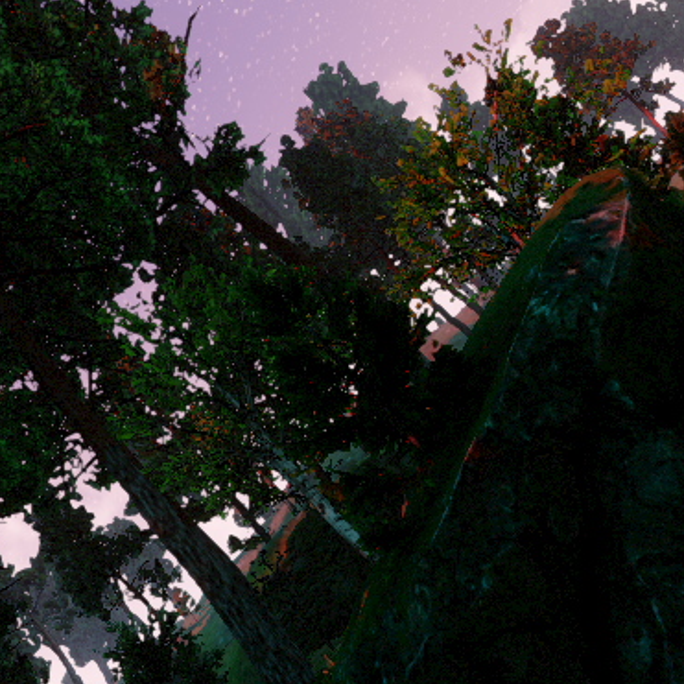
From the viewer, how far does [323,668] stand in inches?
702

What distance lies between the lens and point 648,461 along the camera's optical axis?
17.2 ft

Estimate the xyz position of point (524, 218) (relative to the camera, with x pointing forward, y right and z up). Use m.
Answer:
(16.77, 4.97, 3.22)

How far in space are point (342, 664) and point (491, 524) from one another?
3.51 metres

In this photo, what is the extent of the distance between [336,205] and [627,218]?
55207 millimetres

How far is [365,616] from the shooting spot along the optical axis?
6902 mm

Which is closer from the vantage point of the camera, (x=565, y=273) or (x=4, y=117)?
(x=565, y=273)

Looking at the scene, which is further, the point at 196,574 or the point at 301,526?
the point at 301,526

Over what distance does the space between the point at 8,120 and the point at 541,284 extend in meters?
28.4

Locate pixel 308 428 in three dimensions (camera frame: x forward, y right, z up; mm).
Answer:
(8689, -492, -1336)

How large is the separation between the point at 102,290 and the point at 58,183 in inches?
323

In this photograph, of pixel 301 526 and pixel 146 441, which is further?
pixel 146 441

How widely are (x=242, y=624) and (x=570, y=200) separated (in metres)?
15.7

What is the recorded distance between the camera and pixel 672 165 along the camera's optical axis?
2684cm

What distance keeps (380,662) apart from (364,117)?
2812 inches

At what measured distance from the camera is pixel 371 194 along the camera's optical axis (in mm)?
57108

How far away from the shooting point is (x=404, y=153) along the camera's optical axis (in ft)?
231

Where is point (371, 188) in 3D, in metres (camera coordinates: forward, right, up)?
(60.58, 2.89, 14.50)

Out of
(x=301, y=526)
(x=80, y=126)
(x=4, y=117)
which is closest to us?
(x=80, y=126)

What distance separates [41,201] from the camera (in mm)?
27087

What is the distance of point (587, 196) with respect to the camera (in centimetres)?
786

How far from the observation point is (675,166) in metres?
26.5

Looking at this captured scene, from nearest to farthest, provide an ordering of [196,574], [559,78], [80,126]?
[196,574] → [80,126] → [559,78]
